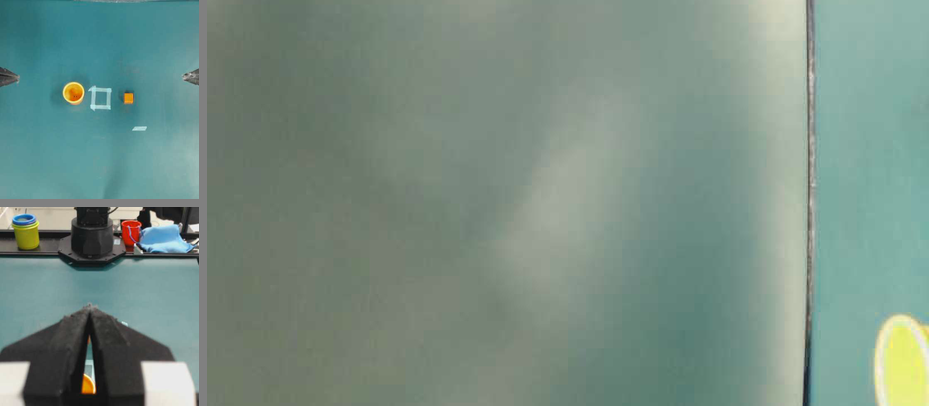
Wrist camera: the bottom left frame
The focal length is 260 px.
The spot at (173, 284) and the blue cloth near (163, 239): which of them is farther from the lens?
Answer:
Looks like the blue cloth near (163, 239).
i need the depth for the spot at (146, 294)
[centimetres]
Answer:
Its depth is about 54.6 cm.
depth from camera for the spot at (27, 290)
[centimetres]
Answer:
Somewhere near 54.8 cm.
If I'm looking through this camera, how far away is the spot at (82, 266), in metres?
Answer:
Somewhere near 0.643 m.
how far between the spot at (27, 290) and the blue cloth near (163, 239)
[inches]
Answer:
Just about 15.8 in.
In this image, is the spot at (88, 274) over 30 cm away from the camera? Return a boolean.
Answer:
true
